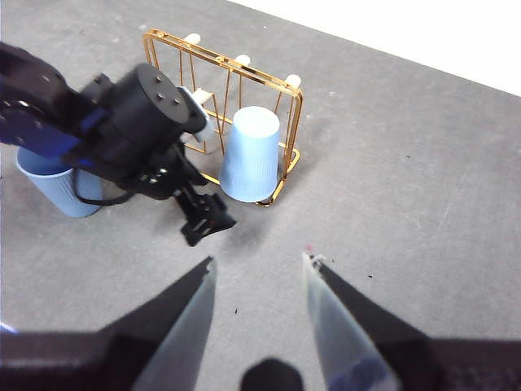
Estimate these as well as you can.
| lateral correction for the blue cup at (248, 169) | Left |
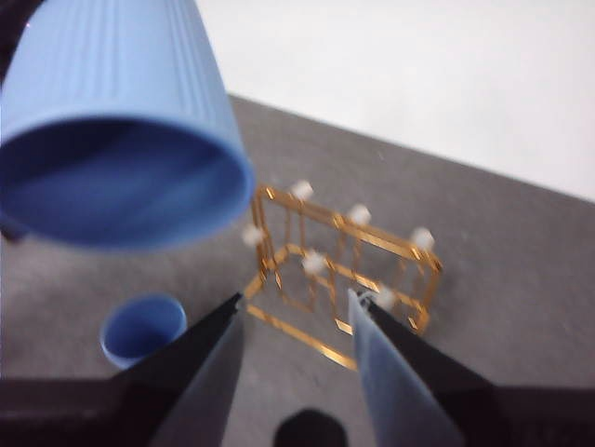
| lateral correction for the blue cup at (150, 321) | Left |
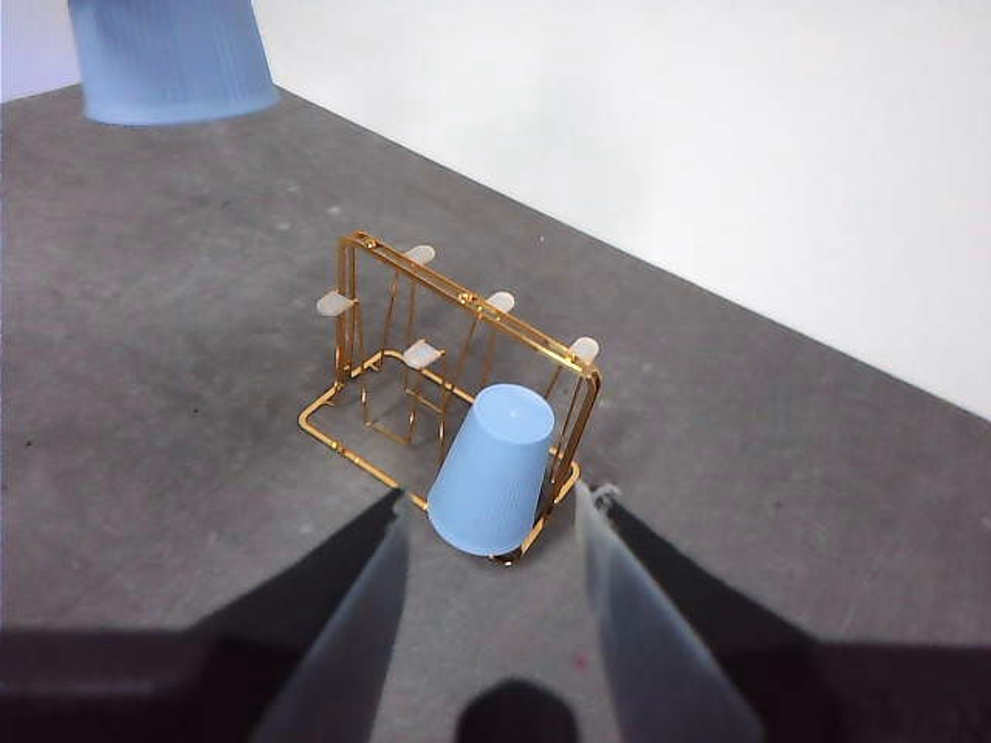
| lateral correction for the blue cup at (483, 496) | Left |
